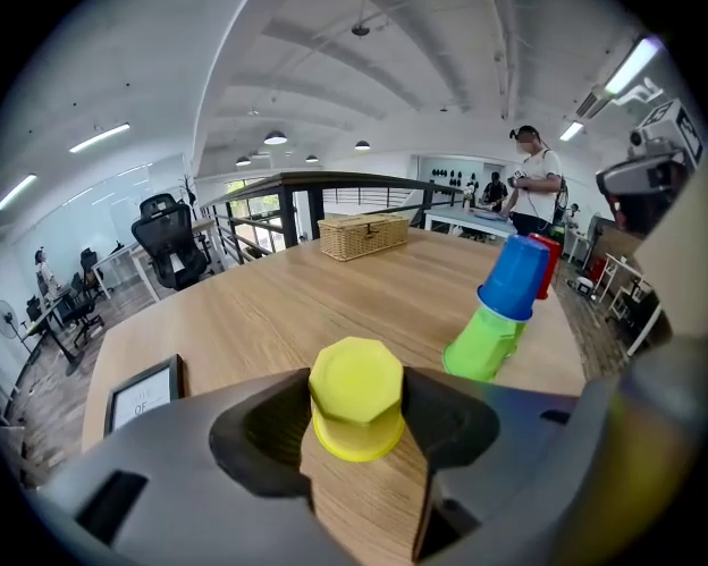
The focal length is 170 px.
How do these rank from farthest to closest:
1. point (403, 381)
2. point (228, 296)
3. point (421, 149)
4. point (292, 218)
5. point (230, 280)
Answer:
point (421, 149), point (292, 218), point (230, 280), point (228, 296), point (403, 381)

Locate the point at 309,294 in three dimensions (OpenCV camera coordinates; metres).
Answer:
(-0.089, 0.023, 0.334)

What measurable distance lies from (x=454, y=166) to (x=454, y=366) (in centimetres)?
651.1

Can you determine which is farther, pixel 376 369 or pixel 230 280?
pixel 230 280

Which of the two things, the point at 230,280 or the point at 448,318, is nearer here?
the point at 448,318

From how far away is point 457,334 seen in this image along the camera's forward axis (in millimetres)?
235

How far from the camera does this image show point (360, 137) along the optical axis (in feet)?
16.307

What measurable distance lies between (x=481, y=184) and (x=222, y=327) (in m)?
6.549

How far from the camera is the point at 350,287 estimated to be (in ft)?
1.164

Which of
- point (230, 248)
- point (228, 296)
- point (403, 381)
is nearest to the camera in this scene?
point (403, 381)

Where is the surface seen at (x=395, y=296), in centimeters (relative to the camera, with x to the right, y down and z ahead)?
(8.0, 2.6, 32.4)

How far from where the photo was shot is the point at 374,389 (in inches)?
2.92

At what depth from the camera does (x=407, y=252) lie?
526 mm

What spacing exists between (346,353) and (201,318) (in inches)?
13.49

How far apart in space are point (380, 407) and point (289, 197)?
28.77 inches

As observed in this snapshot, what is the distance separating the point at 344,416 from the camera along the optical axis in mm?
66

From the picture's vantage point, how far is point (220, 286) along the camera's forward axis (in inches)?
14.42

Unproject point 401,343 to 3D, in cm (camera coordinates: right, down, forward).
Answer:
(6.6, 8.5, 22.9)

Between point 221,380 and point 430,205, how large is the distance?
211.7 centimetres

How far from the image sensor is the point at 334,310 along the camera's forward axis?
0.292 meters

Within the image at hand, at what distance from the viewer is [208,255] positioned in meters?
1.470

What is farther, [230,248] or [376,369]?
[230,248]

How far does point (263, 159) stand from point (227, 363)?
717.4 cm
